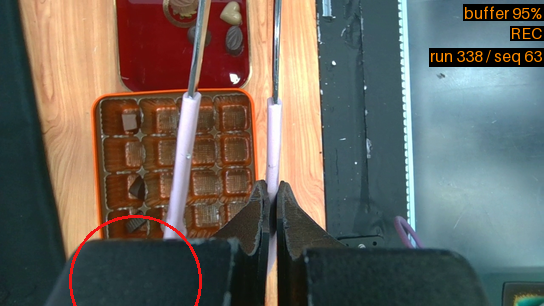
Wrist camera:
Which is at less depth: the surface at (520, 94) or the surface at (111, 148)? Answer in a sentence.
Out of the surface at (520, 94) and the surface at (111, 148), closest to the camera is the surface at (111, 148).
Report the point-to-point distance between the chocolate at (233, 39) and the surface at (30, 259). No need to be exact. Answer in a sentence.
As the crow flies, the chocolate at (233, 39) to the surface at (30, 259) is 0.38 metres.
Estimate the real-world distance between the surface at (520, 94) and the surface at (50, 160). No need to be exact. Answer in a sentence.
The segment joining the surface at (520, 94) and the surface at (50, 160) has a length of 0.66 metres.
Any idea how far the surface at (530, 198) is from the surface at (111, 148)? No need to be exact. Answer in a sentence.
The Euclidean distance from the surface at (530, 198) to the surface at (111, 148) measures 0.58 metres.
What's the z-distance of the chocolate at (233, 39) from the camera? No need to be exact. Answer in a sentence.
From where the picture was taken, the chocolate at (233, 39) is about 0.36 metres away.
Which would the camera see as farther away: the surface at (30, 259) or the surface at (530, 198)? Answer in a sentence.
Comparing how far the surface at (30, 259) and the surface at (530, 198) are from the camera, the farther is the surface at (530, 198).
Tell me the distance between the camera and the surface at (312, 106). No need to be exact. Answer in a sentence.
From where the picture was taken, the surface at (312, 106) is about 0.38 metres away.
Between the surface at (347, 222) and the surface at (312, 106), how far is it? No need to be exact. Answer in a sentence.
The real-world distance between the surface at (312, 106) and the surface at (347, 222) is approximately 0.17 metres.
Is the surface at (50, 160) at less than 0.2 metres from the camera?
no
